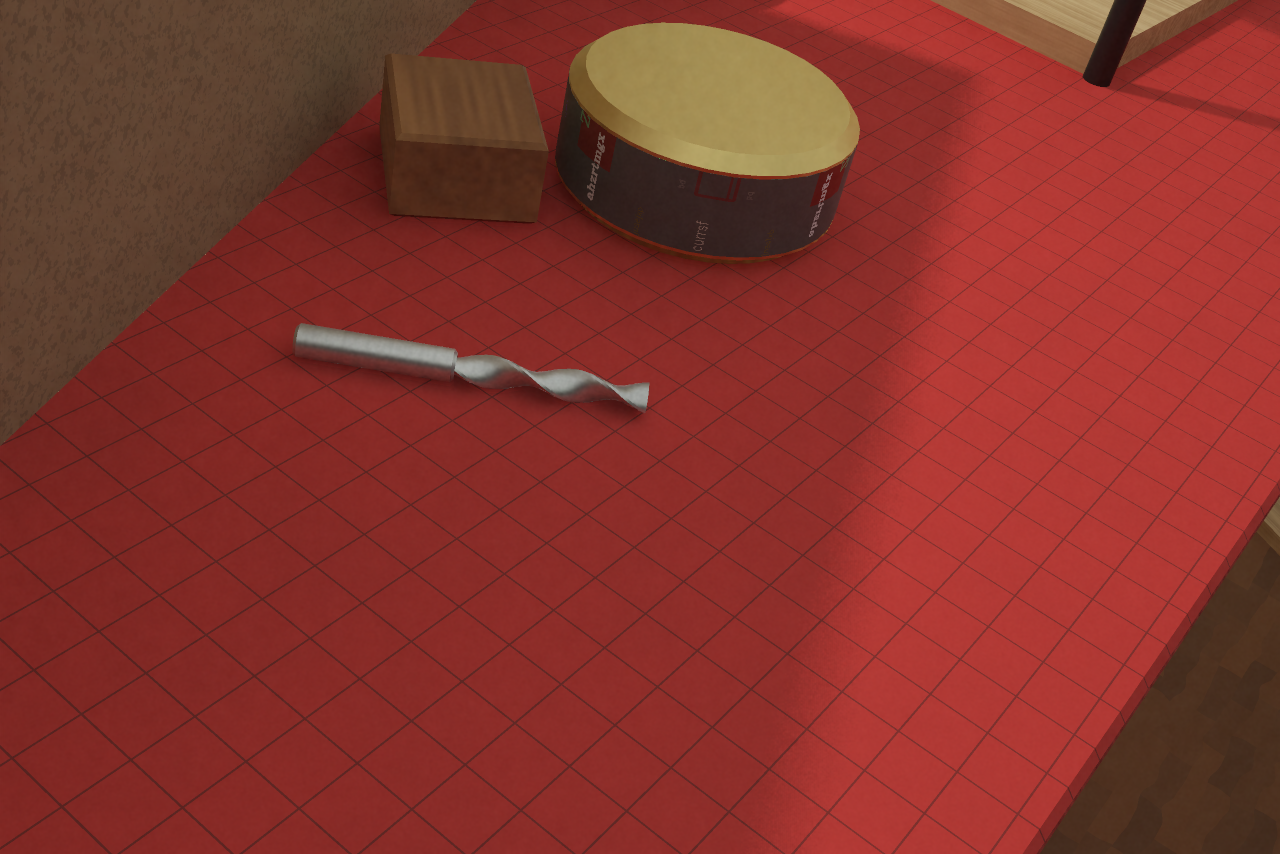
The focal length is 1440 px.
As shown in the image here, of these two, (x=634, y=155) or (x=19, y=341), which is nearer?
(x=19, y=341)

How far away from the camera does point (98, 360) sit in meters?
0.32

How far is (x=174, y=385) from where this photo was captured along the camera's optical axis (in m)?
0.32

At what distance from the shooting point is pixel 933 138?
490 mm

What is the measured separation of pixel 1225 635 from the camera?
138.6cm

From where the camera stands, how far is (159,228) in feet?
1.10

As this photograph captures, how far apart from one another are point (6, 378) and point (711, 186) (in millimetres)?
181

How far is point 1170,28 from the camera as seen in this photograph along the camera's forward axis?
1.960ft

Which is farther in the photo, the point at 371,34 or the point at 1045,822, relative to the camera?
the point at 371,34

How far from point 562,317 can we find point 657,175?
0.05 m

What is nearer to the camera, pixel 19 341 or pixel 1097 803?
pixel 19 341

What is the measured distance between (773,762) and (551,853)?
0.05 metres

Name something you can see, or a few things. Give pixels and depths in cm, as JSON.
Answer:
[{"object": "block", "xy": [461, 140], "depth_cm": 37.9}]

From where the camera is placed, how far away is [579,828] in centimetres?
25.4

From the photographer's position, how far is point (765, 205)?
390 millimetres

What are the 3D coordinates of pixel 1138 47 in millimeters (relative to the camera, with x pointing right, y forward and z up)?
(199, 576, 152)

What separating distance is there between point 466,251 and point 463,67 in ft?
0.20

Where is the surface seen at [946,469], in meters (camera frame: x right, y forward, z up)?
(0.075, 0.352, -0.010)
